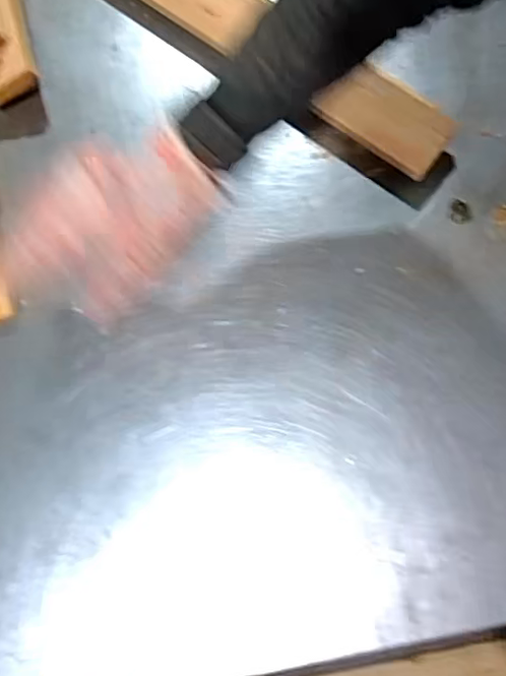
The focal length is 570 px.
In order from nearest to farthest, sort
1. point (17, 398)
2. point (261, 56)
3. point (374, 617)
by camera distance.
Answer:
point (261, 56), point (374, 617), point (17, 398)

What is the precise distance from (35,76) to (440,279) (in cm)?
40.3

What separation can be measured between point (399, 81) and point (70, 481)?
43.6 cm

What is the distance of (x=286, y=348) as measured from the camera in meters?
0.489

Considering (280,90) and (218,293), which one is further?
(218,293)

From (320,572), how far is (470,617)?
0.117 meters

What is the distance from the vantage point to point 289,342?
0.490 m

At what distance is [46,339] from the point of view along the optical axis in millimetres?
499

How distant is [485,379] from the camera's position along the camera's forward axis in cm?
47.4

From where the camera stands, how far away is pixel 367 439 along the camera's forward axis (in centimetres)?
47.5

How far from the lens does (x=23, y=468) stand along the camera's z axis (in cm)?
49.0

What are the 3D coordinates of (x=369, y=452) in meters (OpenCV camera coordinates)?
(0.096, 0.091, 0.474)

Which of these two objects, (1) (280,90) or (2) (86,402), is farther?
(2) (86,402)

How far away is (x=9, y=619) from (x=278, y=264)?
1.143 feet

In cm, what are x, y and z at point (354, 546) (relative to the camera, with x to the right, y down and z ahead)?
(8.1, 16.1, 46.6)

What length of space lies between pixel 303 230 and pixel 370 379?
0.468 feet

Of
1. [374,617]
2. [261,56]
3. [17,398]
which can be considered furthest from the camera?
[17,398]

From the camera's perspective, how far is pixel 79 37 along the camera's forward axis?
544 mm

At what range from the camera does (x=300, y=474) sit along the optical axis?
47.9 cm

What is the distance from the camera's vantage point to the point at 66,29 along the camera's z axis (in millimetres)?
549

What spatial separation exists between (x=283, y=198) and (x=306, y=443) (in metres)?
0.214

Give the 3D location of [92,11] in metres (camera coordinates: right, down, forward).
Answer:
(-0.159, -0.327, 0.544)
